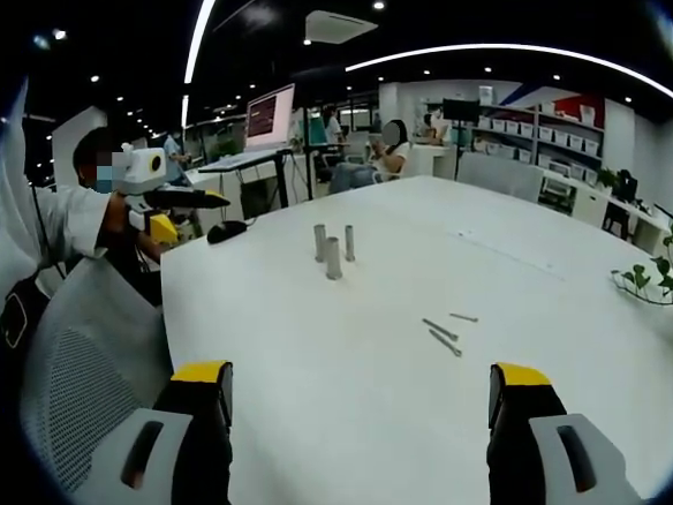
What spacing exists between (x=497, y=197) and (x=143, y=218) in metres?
1.07

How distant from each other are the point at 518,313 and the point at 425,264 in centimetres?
18.1

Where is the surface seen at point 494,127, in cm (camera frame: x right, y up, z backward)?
(329.8, 270.5, -386.7)

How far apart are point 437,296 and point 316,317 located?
0.568 feet

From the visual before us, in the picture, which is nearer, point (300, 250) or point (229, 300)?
point (229, 300)

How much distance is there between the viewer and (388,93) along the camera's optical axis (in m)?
5.23

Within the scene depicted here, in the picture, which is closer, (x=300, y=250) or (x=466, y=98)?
(x=300, y=250)

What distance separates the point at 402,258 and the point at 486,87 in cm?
584.8

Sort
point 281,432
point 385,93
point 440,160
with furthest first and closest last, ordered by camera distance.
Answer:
point 385,93
point 440,160
point 281,432

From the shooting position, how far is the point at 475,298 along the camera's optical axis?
0.31 m

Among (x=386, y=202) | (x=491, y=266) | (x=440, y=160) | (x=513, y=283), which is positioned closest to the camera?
(x=513, y=283)

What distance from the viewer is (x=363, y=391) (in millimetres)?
207

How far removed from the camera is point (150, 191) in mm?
280

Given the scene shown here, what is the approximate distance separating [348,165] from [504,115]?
4082 millimetres

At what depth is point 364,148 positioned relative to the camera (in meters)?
3.08

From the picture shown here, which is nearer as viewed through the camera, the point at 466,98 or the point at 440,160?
the point at 440,160

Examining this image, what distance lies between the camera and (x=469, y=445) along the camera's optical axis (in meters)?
0.14

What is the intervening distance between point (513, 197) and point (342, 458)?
1.10 m

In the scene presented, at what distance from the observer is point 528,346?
8.44 inches

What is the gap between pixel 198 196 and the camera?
1.089ft

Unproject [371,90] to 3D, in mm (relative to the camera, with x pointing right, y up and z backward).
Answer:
(869, 4330, -5426)

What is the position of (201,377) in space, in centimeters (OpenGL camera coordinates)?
(-4.3, -3.8, -6.0)

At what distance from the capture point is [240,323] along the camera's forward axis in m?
0.30
